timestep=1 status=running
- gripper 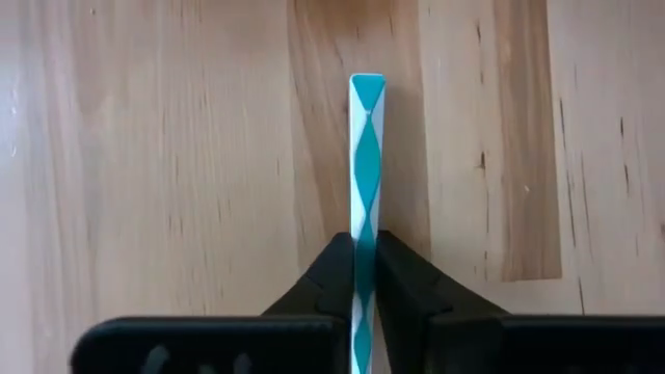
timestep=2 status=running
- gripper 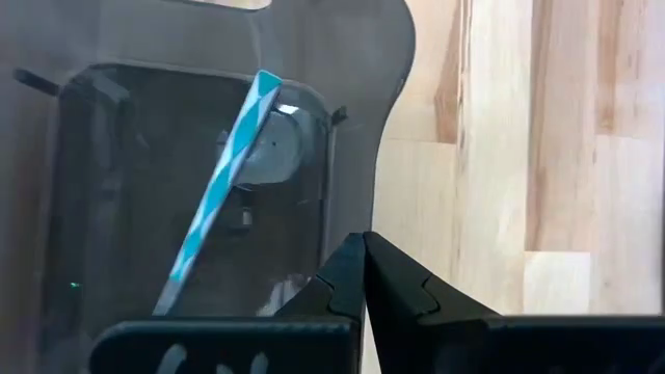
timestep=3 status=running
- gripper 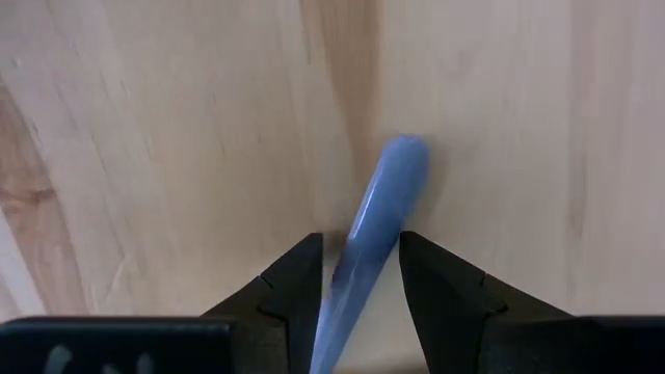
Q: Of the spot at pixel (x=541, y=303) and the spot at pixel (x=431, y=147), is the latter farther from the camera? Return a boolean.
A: true
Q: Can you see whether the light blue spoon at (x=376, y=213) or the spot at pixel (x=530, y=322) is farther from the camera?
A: light blue spoon at (x=376, y=213)
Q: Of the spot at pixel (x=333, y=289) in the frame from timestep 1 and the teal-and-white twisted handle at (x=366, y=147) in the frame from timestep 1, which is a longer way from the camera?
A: teal-and-white twisted handle at (x=366, y=147) in the frame from timestep 1
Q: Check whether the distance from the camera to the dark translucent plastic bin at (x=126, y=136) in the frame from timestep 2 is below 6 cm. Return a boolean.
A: false
